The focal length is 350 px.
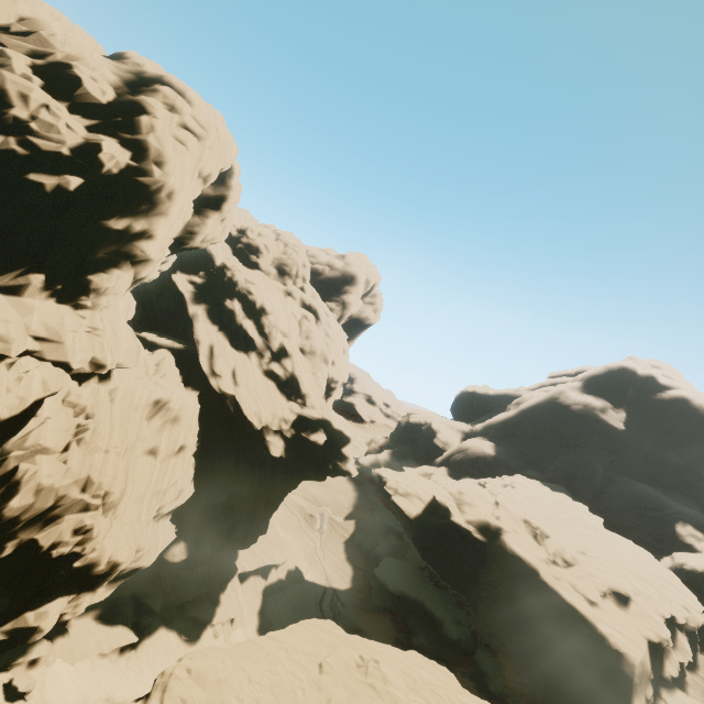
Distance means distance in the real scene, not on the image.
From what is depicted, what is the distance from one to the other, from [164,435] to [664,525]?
7134 cm

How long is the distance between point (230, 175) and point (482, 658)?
54.9 metres

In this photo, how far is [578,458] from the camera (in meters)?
64.4

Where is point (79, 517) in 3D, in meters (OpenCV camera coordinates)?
(-14.96, 9.10, 19.34)

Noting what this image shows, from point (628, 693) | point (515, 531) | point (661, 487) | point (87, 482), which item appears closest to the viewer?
point (87, 482)

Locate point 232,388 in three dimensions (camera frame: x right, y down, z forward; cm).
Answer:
(-1228, 379, 3622)

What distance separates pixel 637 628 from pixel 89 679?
45642mm

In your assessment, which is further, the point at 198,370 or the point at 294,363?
the point at 294,363

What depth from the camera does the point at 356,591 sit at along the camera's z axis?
5044 centimetres

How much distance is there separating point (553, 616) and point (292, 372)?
36.8 m

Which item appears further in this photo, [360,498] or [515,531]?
[360,498]

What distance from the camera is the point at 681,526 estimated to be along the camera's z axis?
5278 centimetres

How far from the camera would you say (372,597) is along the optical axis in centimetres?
4825

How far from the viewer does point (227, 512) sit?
36281 mm

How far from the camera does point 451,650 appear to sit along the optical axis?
131 ft

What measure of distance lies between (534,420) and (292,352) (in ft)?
184

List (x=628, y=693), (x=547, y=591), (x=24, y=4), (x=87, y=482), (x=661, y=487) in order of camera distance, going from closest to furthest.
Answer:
(x=87, y=482)
(x=24, y=4)
(x=628, y=693)
(x=547, y=591)
(x=661, y=487)

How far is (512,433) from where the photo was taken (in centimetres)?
7562

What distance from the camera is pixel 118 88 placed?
21.7m

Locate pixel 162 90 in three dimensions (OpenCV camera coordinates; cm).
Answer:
(-1214, -1671, 2252)

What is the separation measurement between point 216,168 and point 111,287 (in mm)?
11707

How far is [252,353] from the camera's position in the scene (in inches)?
1619

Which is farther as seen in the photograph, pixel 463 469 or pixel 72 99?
pixel 463 469
